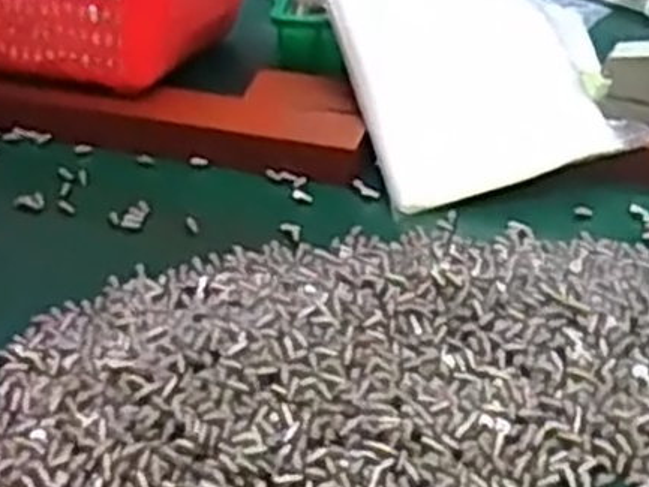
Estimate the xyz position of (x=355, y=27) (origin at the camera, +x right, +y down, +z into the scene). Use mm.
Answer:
(19, -130, 678)

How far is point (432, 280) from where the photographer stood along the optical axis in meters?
0.54

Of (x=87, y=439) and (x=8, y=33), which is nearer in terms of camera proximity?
(x=87, y=439)

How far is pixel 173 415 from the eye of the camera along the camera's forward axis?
0.45m

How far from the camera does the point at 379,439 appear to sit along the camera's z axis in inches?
17.84

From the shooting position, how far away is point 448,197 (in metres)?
0.62

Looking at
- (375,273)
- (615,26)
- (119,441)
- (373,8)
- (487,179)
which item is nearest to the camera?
(119,441)

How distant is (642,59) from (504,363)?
9.57 inches

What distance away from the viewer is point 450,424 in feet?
1.51

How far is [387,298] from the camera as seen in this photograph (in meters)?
0.52

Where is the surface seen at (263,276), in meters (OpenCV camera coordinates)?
(-0.029, 0.016, 0.541)

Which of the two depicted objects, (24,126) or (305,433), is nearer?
(305,433)

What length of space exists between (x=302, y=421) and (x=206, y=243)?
15.7 cm

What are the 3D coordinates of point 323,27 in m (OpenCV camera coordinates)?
(-0.001, -0.135, 0.707)

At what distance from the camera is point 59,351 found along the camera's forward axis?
1.644 ft

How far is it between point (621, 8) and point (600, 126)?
24.2cm

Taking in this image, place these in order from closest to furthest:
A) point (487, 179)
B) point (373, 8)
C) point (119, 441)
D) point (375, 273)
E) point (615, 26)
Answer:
point (119, 441) → point (375, 273) → point (487, 179) → point (373, 8) → point (615, 26)

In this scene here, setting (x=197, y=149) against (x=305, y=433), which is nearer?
(x=305, y=433)

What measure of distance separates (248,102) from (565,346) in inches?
10.41

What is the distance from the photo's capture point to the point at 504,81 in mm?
657

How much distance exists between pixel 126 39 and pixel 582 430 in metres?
0.34

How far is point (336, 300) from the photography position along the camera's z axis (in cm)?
51.1

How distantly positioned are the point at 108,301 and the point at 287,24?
0.25 metres
